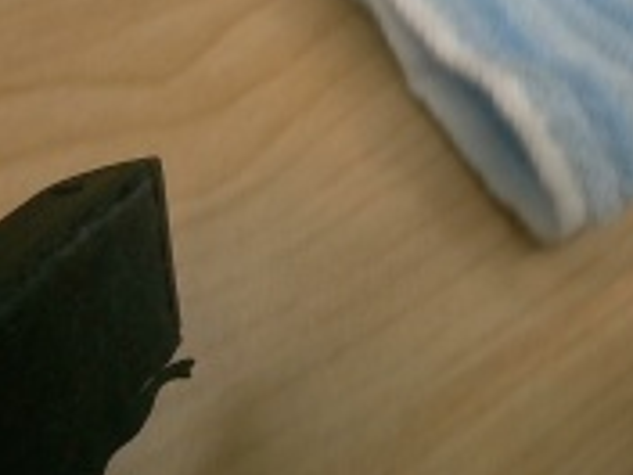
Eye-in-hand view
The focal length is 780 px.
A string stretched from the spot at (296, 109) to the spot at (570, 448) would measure 73 millimeters.
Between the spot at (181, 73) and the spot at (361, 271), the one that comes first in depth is the spot at (361, 271).
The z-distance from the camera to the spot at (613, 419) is 112 millimeters.
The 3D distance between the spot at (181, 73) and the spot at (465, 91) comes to 53 millimeters.
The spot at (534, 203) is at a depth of 119 millimeters.
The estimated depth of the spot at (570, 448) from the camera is 111 millimeters.
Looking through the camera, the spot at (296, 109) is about 141 millimeters away.
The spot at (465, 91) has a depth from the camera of 125 millimeters.
